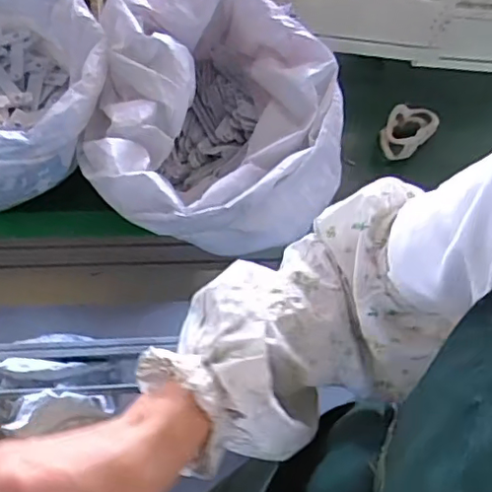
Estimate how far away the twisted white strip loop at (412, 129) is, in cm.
86.1
